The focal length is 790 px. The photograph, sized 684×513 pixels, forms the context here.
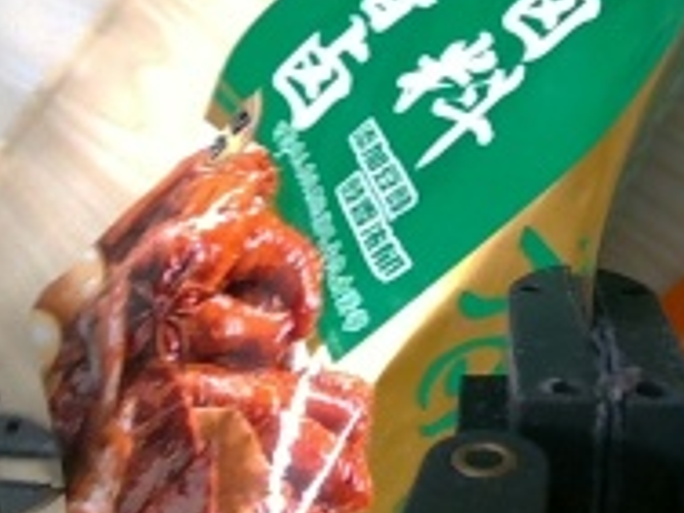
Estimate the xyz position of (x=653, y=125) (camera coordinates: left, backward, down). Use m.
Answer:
(-0.065, -0.157, -0.028)

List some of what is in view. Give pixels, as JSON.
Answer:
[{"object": "packet", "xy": [452, 70]}]

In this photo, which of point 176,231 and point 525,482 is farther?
point 176,231

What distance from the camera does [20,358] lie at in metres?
0.25

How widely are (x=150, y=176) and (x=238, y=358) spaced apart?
9.0 centimetres

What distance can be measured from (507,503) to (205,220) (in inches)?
5.50

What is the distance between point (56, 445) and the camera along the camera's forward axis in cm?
21.0

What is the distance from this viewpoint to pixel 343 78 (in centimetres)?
17.4

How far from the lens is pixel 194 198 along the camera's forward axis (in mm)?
198

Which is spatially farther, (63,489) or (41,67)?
(41,67)

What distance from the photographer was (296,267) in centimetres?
17.1

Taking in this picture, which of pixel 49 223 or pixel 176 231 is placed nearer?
pixel 176 231

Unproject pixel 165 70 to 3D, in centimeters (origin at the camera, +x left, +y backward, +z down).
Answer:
(5.2, -25.5, -5.6)

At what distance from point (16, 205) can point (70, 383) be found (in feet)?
0.27

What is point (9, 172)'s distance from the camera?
28.3cm

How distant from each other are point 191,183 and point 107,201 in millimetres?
58

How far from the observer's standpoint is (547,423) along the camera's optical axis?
74mm

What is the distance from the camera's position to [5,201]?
0.914 feet
